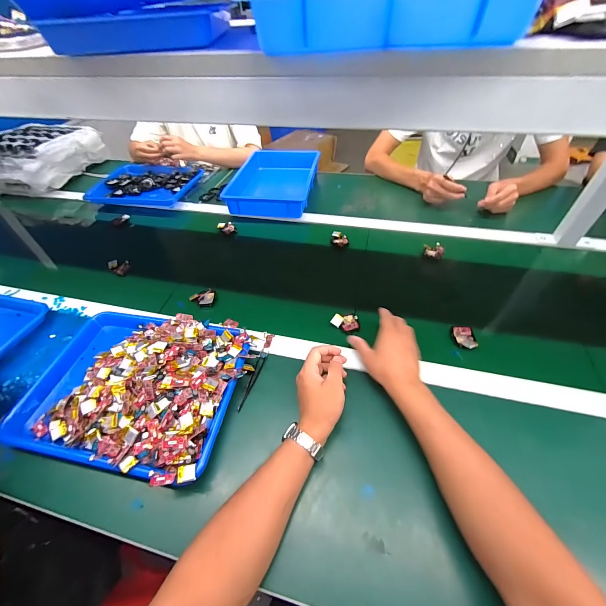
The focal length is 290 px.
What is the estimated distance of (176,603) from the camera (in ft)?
0.88

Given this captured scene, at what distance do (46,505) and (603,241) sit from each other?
114.5cm

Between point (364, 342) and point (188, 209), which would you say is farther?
point (188, 209)

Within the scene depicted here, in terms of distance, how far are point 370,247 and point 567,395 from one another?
46.4cm

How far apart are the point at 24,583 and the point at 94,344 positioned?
35.3 centimetres

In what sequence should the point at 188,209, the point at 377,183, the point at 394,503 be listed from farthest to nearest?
1. the point at 377,183
2. the point at 188,209
3. the point at 394,503

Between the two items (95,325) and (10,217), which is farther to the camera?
(10,217)

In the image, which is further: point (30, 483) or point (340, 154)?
point (340, 154)

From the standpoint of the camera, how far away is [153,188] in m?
0.92

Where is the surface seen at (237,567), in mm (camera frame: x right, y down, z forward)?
(-67, 269, 293)

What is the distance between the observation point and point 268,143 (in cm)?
226.3

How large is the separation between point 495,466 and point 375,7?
44.1 centimetres

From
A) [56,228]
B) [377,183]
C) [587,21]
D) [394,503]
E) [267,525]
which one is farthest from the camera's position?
[56,228]

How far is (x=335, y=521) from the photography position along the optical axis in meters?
0.36

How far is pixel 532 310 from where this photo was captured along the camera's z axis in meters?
0.81

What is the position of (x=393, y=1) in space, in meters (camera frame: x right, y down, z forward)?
(0.062, -0.208, 0.198)

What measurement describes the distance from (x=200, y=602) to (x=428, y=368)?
45.8 cm

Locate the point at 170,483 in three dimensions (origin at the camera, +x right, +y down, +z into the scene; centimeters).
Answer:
(-16.7, 22.8, 36.4)

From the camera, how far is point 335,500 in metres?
0.38

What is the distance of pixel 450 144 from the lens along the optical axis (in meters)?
0.92

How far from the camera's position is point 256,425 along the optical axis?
44.8 cm

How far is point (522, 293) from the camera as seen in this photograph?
832 millimetres

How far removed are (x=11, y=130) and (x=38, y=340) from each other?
0.94m
